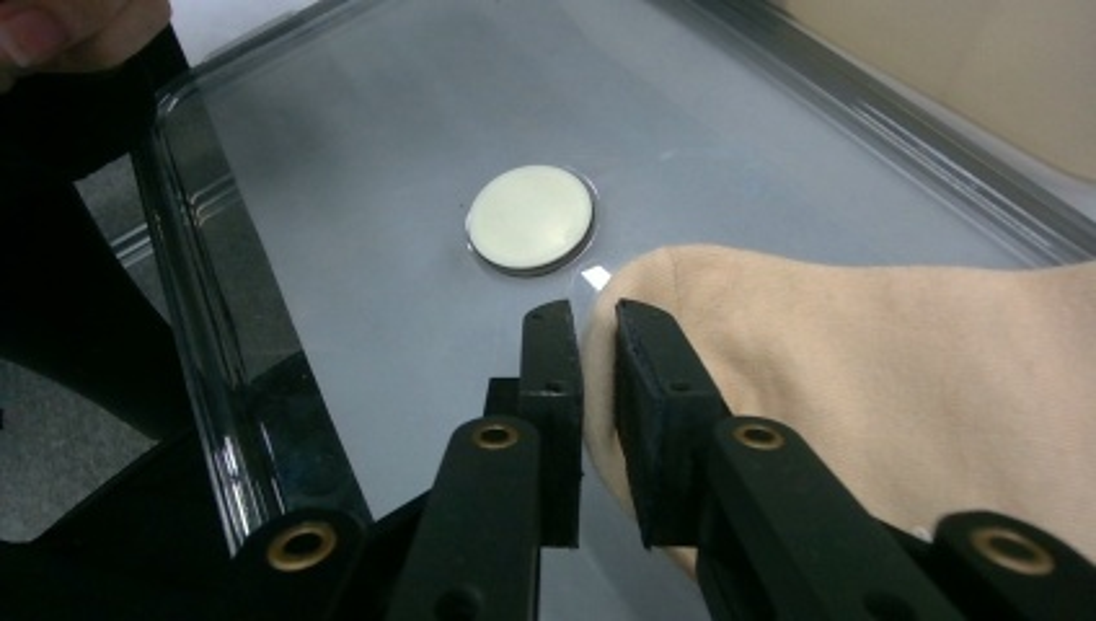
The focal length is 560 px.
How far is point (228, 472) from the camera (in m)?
0.136
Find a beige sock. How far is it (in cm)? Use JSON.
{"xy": [924, 366], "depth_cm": 9.5}
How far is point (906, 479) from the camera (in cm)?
8.9
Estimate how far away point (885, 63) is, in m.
0.158
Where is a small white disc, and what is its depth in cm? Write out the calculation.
Location: (531, 213)
Edge pixels: (469, 218), (593, 218)
Span in the image = 593 - 469 = 124 px
Actual span: about 3.5 cm
Distance from the camera = focal length * actual span / span in the image = 560 * 3.5 / 124 = 15.8 cm
